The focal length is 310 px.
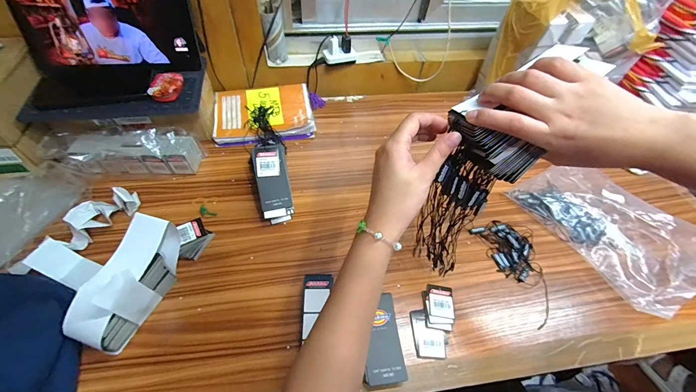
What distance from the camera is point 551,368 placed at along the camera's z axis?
16.45 inches

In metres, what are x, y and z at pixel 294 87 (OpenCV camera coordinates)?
(-0.124, -0.252, 0.707)

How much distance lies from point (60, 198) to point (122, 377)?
1.056 ft

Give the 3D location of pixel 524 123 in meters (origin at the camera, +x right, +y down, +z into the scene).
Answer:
(0.150, -0.061, 0.259)

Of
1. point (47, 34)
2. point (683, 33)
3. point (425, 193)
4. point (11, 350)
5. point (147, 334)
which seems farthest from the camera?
point (683, 33)

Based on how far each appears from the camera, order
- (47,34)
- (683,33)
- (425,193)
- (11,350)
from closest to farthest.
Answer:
(425,193)
(11,350)
(47,34)
(683,33)

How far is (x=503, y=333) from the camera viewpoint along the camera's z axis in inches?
17.37

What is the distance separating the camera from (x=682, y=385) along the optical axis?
1153mm

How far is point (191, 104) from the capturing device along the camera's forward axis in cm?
53.6

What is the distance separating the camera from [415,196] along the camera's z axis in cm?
29.2

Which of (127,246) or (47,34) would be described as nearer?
(127,246)

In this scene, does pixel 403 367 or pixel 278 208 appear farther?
pixel 278 208

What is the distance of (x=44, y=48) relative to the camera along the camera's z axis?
1.700ft

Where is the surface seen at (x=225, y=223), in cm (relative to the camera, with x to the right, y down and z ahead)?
(-20.6, 4.6, 51.4)

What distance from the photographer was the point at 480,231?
532 millimetres

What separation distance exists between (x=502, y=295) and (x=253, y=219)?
16.50 inches

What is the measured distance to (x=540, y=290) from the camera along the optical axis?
477mm

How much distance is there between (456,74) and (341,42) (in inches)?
12.21

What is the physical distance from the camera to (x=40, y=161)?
532 mm

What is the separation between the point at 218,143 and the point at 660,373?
1767 mm

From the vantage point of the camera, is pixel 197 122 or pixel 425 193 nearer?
pixel 425 193

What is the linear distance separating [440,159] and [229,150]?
459 millimetres

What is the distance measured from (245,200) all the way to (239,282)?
151 mm
